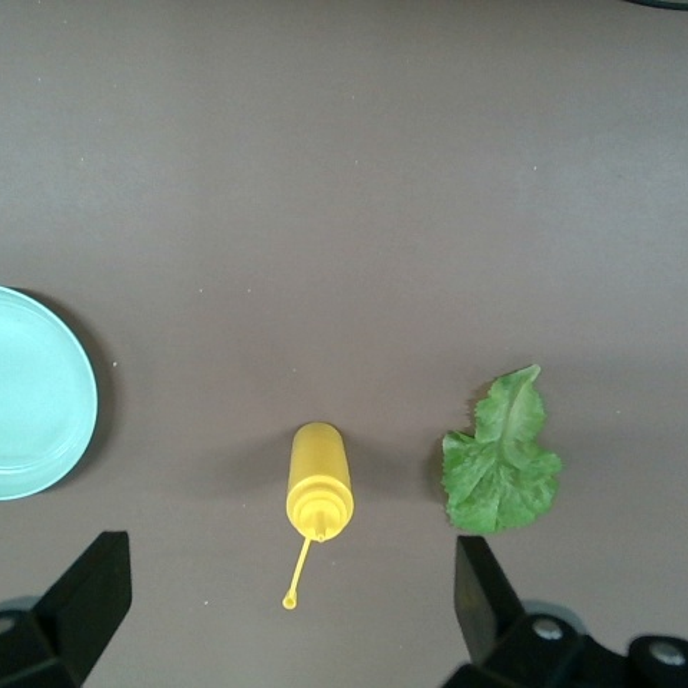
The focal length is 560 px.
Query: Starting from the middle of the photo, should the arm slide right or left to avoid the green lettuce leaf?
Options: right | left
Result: left
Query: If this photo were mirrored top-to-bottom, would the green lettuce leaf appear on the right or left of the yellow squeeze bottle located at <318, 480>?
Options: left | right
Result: right
